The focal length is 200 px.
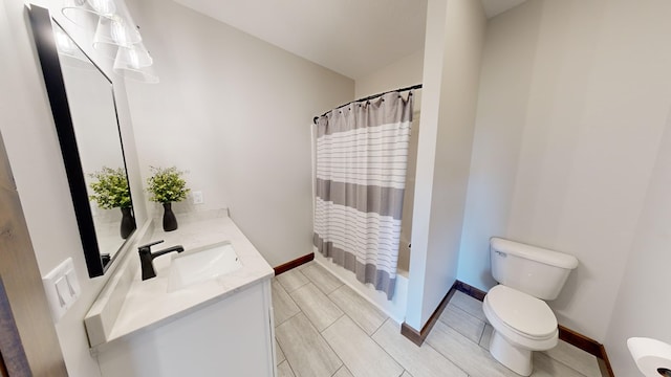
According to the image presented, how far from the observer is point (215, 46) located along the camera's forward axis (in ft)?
5.27

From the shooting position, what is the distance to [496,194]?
1664mm

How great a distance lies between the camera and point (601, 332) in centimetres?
133

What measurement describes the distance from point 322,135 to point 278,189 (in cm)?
74

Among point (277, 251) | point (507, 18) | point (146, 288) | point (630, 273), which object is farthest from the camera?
point (277, 251)

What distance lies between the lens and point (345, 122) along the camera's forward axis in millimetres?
1780

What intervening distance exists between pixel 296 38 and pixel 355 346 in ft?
8.47

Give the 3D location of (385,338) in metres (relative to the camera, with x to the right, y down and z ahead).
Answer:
(0.37, 1.12, 1.46)

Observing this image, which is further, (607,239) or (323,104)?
(323,104)

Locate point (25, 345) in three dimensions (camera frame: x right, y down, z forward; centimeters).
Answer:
(-50, 25, 32)

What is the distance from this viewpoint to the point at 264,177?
199 centimetres

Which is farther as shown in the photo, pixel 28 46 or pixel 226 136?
pixel 226 136

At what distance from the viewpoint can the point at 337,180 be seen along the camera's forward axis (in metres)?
1.93

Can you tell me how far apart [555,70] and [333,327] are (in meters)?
2.45

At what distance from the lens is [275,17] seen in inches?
60.7

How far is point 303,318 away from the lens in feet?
5.38

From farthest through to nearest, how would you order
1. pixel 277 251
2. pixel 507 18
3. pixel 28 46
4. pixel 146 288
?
pixel 277 251 > pixel 507 18 > pixel 146 288 > pixel 28 46

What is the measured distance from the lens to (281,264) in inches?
88.0

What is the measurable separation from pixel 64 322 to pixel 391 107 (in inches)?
65.8

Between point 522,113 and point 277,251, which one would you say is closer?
point 522,113

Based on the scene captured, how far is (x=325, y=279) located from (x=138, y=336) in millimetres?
1616

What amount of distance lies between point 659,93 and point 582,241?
0.93 m

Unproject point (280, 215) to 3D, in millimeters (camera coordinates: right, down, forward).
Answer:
(-604, 293, 2156)
